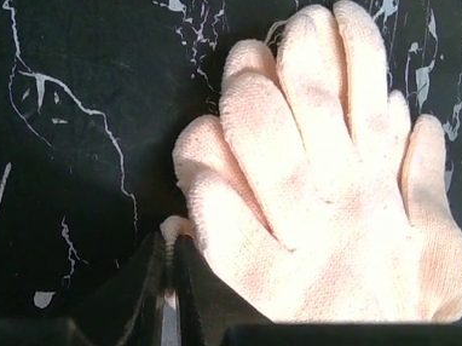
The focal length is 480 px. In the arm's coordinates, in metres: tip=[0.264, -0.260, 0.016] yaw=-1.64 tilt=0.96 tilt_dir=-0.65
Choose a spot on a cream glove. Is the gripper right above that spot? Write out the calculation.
Cream glove: pixel (307, 224)
Where the gripper would land: (158, 241)
Error right in the image ≈ 0.052 m
Error up in the image ≈ 0.003 m
Image right, in the arm's axes = (cos(yaw), sin(yaw)) = (cos(-1.64), sin(-1.64)) = (-0.069, -0.998)
Image up, in the arm's axes = (-sin(yaw), cos(yaw)) = (0.998, -0.069)
Move = error right × image right + error up × image up = 0.052 × (-0.069, -0.998) + 0.003 × (0.998, -0.069) = (-0.001, -0.052) m
Goal = tip + move = (0.264, -0.260) + (-0.001, -0.052) = (0.263, -0.312) m
Distance to move = √((-0.001)² + (-0.052)²) = 0.052 m
Lined up (within 0.02 m)? 0.052 ≥ 0.02, so no
